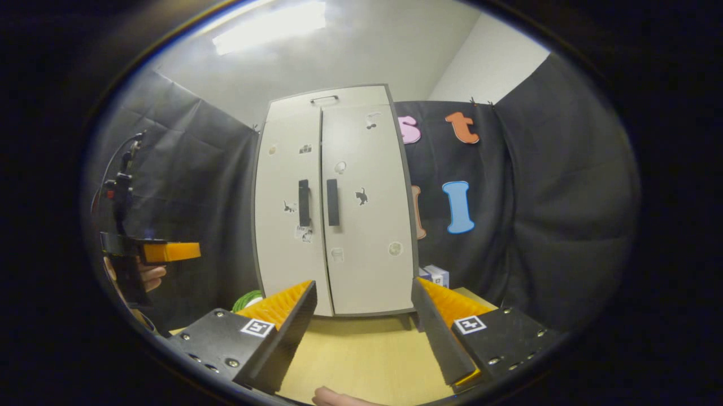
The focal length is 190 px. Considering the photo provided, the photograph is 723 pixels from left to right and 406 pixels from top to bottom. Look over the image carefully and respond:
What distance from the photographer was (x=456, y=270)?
849 mm

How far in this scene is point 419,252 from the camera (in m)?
0.887

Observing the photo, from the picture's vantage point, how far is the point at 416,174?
928 millimetres

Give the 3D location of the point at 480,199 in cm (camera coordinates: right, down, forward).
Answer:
(65.6, -4.9, 85.5)

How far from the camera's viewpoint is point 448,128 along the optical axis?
0.929m

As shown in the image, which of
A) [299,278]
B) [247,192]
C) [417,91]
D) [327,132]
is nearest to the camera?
[299,278]

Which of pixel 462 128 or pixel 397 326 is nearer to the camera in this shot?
pixel 397 326

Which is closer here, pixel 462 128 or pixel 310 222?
pixel 310 222

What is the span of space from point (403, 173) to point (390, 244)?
24.2 centimetres

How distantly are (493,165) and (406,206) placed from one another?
78.8cm

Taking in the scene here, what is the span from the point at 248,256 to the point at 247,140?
93.4 centimetres

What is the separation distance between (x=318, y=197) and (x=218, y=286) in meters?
0.939

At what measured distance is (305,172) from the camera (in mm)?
533

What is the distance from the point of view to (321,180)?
540 millimetres

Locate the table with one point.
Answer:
(361, 355)

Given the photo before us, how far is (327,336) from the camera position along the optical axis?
0.458m

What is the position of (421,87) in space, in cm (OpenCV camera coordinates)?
(84.2, -194.3, 196.5)

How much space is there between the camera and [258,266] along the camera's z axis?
0.499 m
